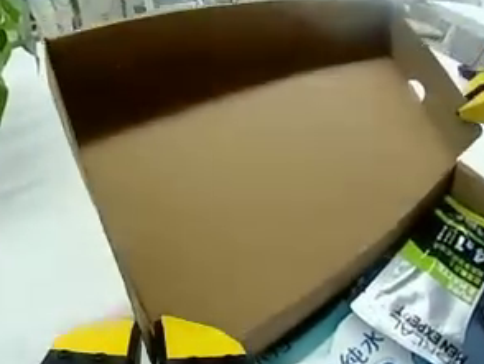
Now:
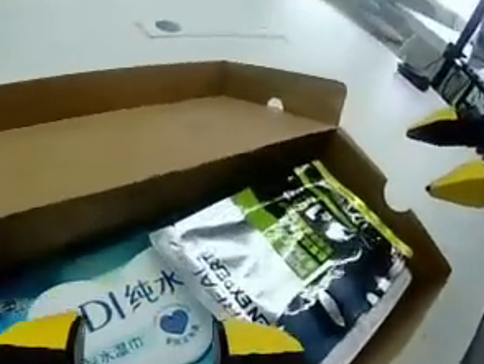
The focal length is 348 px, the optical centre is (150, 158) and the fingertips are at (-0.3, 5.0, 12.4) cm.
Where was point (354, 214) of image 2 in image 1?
out of view
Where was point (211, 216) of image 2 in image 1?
[391, 274]
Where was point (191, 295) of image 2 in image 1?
[393, 347]
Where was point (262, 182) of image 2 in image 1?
[421, 232]
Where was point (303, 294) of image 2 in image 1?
[473, 316]
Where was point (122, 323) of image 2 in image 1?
out of view
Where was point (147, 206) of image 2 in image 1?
[343, 283]
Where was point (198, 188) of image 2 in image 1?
[377, 254]
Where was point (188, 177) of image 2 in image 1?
[373, 249]
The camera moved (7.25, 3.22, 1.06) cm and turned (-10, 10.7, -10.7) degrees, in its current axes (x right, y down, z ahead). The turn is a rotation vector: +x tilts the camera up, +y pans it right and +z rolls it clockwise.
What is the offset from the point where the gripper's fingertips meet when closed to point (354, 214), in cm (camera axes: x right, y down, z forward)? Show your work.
Same point in image 1: out of view, so can't triangulate
Depth ≈ 22.3 cm
Right of the camera ≈ 15.2 cm
Down from the camera ≈ 4.2 cm
Offset = (right, down, depth) - fingertips = (15.2, 4.2, 22.3) - (-0.3, 5.0, 12.4) = (15.5, -0.8, 9.9) cm
Between the fingers? no
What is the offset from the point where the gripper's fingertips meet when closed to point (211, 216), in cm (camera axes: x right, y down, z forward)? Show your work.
Same point in image 1: (391, 274)
Lens distortion: too large to triangulate
Depth ≈ 21.2 cm
Right of the camera = (x - centre x) × depth / focal length = (211 - 150) × 21.2 / 348 = 3.7 cm
Down from the camera = (y - centre y) × depth / focal length = (216 - 158) × 21.2 / 348 = 3.5 cm
Offset = (right, down, depth) - fingertips = (3.7, 3.5, 21.2) - (-0.3, 5.0, 12.4) = (4.0, -1.5, 8.8) cm
Between the fingers? no
